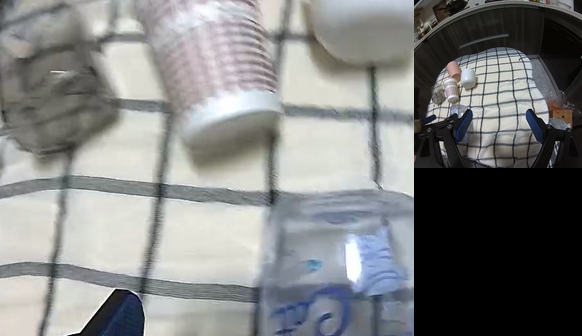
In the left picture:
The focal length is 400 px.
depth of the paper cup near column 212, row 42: 7.0 in.
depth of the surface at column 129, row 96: 9.6 in.
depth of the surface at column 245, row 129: 7.6 in.
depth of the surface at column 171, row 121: 9.1 in.
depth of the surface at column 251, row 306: 7.3 in.
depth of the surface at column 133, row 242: 8.2 in.
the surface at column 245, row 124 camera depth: 7.4 in.
